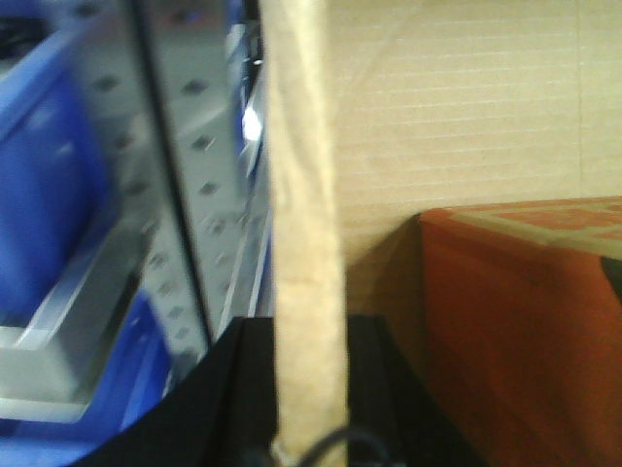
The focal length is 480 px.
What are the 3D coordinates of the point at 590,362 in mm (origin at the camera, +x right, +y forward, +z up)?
(78, 130, -40)

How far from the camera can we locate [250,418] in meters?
0.079

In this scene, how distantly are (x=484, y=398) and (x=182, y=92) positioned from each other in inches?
10.32

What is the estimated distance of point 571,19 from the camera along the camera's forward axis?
243mm

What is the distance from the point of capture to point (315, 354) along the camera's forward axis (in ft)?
0.240

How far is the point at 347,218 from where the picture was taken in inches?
10.24

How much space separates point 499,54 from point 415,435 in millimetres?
223

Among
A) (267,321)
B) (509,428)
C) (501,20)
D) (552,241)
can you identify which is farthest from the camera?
(501,20)

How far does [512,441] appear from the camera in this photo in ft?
0.626

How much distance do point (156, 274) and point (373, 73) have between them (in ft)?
1.018

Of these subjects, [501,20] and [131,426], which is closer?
[131,426]

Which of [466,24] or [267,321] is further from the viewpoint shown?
[466,24]

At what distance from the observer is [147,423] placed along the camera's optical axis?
0.073 m

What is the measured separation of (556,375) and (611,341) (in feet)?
0.117

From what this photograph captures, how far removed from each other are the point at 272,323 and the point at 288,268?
0.035 metres

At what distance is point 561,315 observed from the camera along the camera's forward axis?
0.138 meters

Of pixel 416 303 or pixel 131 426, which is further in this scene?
pixel 416 303

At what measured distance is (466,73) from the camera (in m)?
0.245

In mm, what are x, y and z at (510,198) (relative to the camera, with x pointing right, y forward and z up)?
(111, 254, 7)

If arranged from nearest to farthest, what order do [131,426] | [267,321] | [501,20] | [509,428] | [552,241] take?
1. [131,426]
2. [267,321]
3. [552,241]
4. [509,428]
5. [501,20]

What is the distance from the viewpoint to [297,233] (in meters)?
0.073

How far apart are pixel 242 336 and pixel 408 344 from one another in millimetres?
188

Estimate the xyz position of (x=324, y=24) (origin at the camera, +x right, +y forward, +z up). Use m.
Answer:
(0.004, 0.069, 0.027)
